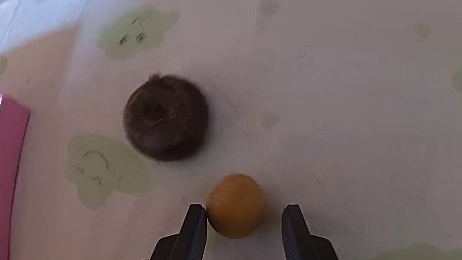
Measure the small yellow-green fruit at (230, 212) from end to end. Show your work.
Actual size ≈ 2.5 cm
Edge pixels: (214, 229), (258, 184)
Apparent size = √((258 − 214)² + (229 − 184)²) = 63 px
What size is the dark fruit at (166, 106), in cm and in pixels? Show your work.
Actual size ≈ 4.1 cm
Edge pixels: (160, 160), (171, 75)
Apparent size = √((171 − 160)² + (160 − 75)²) = 86 px
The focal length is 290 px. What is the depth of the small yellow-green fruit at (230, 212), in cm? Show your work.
Distance from the camera = focal length × actual size ÷ apparent size = 290 × 2.5 ÷ 63 = 11.5 cm
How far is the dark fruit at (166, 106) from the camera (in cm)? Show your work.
Distance from the camera = focal length × actual size ÷ apparent size = 290 × 4.1 ÷ 86 = 13.8 cm
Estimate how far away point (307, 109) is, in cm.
13.9
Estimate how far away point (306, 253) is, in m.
0.086
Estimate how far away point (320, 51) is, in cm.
14.6
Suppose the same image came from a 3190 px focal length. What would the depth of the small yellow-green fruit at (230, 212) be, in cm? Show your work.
Distance from the camera = focal length × actual size ÷ apparent size = 3190 × 2.5 ÷ 63 = 126.6 cm
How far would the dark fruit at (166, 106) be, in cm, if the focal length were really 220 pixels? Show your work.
Distance from the camera = focal length × actual size ÷ apparent size = 220 × 4.1 ÷ 86 = 10.5 cm
